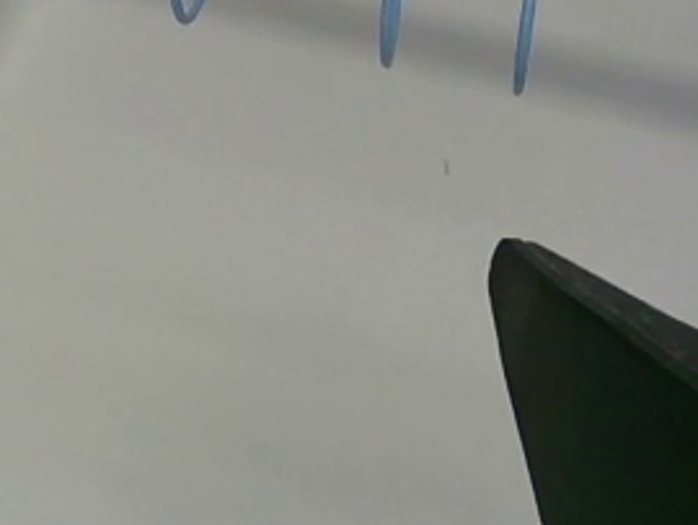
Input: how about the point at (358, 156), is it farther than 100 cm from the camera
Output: no
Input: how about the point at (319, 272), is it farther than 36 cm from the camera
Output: yes
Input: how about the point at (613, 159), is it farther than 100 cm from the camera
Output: no
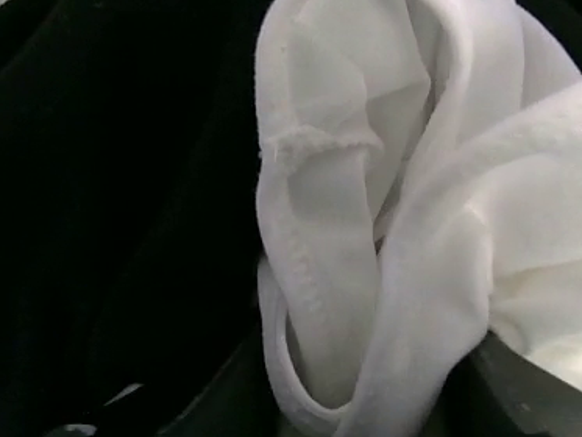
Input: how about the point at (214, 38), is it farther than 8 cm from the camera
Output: yes
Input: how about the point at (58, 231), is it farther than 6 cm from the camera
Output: yes
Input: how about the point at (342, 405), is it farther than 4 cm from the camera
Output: yes
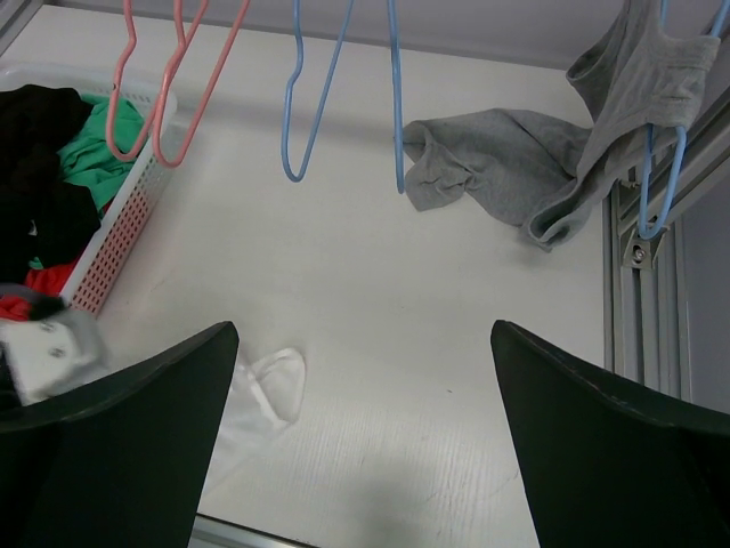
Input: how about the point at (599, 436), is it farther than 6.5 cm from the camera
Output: yes
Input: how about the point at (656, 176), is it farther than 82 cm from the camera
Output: no
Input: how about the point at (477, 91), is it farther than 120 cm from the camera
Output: no
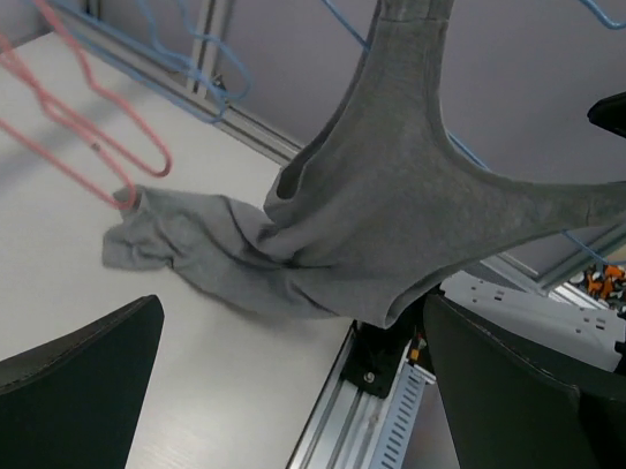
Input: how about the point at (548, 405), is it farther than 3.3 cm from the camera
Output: yes
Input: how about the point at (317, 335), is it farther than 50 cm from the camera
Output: yes
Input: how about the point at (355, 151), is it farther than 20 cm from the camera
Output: yes
